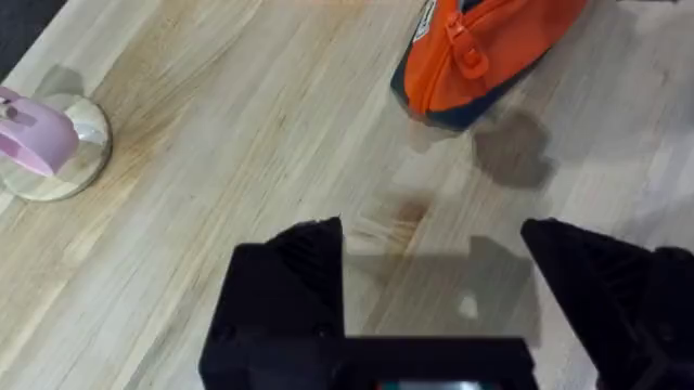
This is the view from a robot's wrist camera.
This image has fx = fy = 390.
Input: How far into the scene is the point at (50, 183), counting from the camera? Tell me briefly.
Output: 340 mm or so.
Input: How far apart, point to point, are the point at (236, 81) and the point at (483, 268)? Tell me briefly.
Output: Approximately 265 mm.
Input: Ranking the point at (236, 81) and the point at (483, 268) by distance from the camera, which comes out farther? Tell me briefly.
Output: the point at (236, 81)
